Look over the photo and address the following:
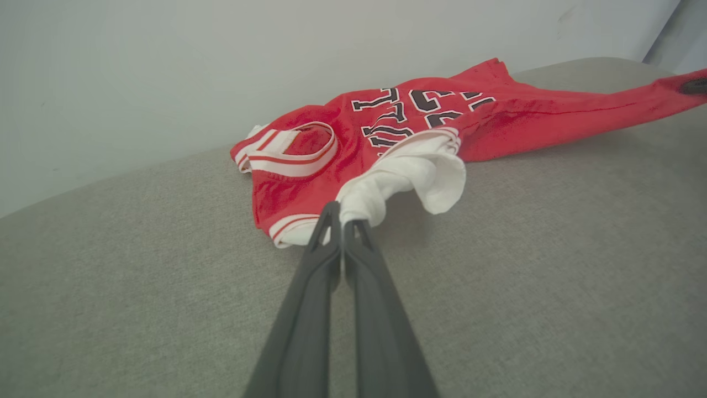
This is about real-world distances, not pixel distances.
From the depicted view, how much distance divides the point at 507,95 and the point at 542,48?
53.5 cm

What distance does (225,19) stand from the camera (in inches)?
16.28

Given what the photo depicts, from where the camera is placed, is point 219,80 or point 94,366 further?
point 219,80

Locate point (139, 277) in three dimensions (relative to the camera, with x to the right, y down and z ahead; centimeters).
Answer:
(-17.3, 7.2, 21.1)

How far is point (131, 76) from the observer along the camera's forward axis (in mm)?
417

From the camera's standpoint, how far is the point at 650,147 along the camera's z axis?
28.4cm

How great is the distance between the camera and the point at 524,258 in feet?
0.661

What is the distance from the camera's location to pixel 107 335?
0.179 m

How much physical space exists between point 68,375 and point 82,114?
0.446 meters

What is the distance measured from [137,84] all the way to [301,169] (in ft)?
1.263

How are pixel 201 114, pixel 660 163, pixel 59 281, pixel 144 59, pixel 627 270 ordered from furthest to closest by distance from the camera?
pixel 201 114
pixel 144 59
pixel 660 163
pixel 59 281
pixel 627 270

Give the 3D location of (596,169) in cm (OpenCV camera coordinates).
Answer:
(24.0, -1.8, 26.3)

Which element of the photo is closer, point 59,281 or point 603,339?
point 603,339

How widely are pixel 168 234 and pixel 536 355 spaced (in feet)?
0.976

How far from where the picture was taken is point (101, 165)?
0.486 metres

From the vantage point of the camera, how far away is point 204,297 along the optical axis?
195 mm

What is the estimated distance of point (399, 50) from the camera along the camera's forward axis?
547 millimetres

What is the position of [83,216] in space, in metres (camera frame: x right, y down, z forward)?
(-0.289, 0.030, 0.275)

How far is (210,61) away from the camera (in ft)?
1.450

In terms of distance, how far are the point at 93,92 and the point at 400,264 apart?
21.23 inches

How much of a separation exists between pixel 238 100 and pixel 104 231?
1.056 feet

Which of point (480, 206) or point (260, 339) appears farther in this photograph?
point (480, 206)

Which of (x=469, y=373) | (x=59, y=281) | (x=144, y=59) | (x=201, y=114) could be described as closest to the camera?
(x=469, y=373)
